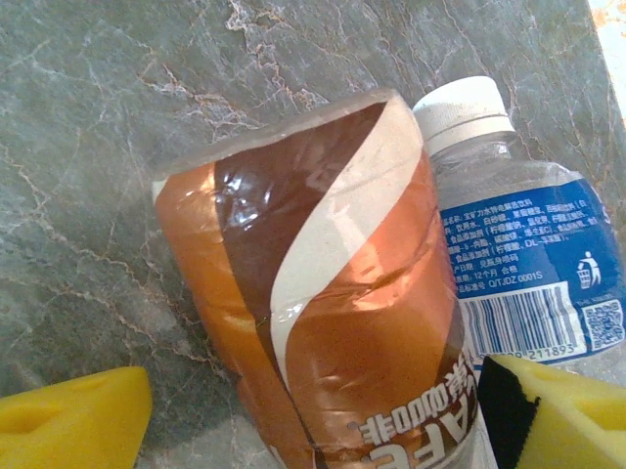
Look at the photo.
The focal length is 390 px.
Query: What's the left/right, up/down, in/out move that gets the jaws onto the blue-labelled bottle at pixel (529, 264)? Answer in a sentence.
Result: Shift 5.6 centimetres to the right, 2.2 centimetres up and 1.8 centimetres forward.
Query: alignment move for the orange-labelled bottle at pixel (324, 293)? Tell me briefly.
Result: Roughly 0.2 centimetres to the right and 3.4 centimetres up.
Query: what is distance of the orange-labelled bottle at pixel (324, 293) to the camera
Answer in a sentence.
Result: The depth is 6.6 centimetres.
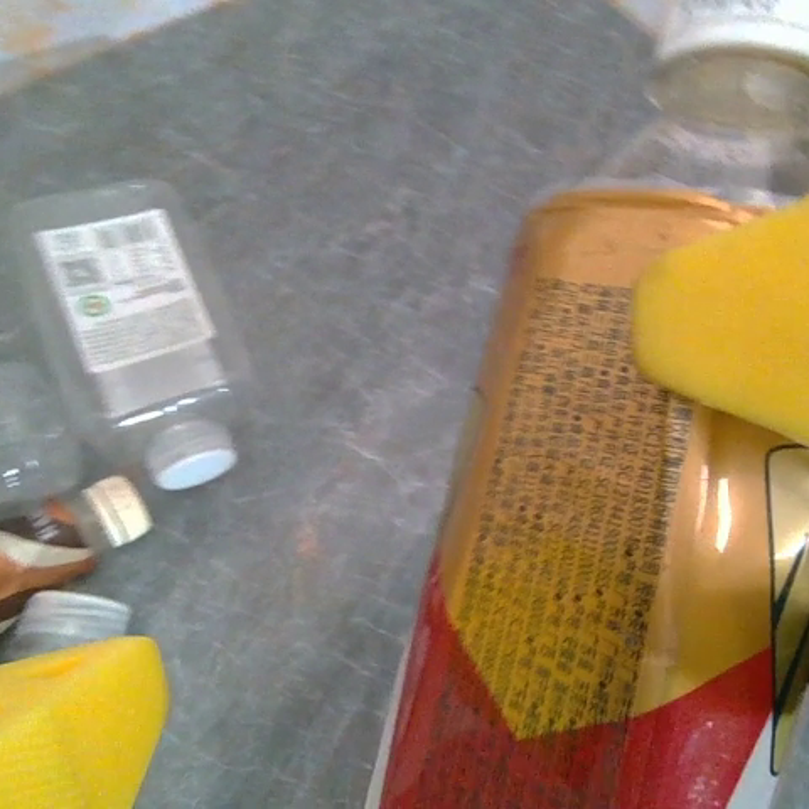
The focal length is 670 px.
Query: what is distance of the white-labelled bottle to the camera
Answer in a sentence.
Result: The depth is 32.7 centimetres.
